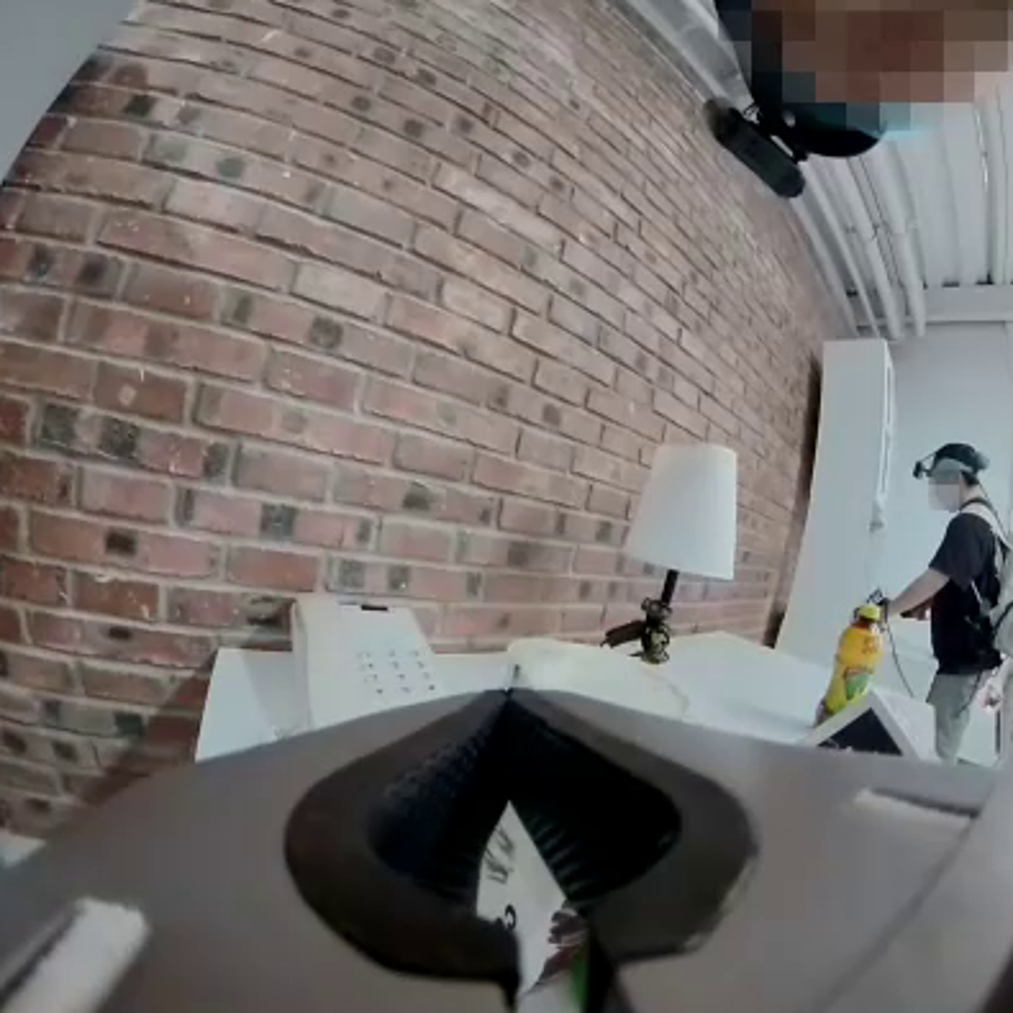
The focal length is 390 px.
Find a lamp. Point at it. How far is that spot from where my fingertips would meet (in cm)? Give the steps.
Where the fingertips would meet: pixel (538, 682), depth ~ 11.0 cm
Lamp: pixel (686, 509), depth ~ 48.0 cm
Forward = object depth - fingertip depth = 48.0 - 11.0 = 37.0 cm
Right of the fingertips ~ 21.9 cm
Down from the fingertips ~ -4.7 cm
Straight-line distance = sqrt(forward**2 + right**2 + down**2) = sqrt(37.0**2 + 21.9**2 + (-4.7)**2) = 43.3 cm
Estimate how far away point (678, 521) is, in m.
0.48
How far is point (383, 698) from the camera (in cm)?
34.8
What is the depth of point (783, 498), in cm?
133.4
